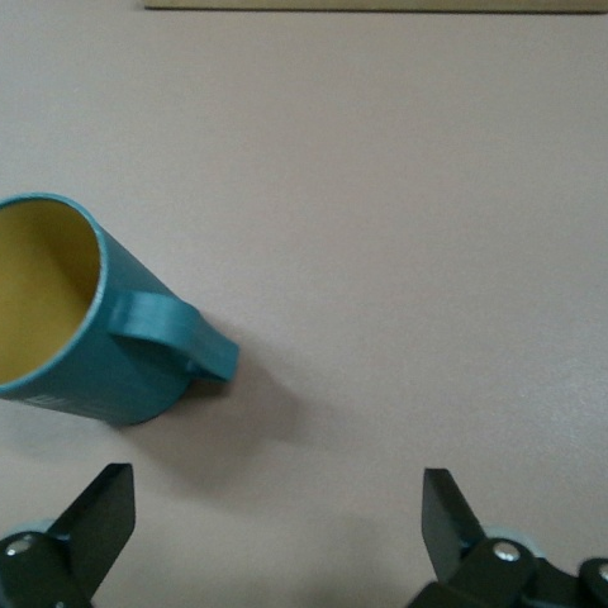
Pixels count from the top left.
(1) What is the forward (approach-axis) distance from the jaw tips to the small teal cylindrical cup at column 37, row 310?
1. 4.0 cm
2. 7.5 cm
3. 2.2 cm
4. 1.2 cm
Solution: 2
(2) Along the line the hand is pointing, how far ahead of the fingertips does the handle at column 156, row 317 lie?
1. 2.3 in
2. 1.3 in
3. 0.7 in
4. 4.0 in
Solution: 3
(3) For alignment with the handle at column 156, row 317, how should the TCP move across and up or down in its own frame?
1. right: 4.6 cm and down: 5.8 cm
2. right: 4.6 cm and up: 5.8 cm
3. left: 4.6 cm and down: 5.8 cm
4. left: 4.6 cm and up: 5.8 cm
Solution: 4
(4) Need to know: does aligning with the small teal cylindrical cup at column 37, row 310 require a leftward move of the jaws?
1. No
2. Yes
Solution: 2
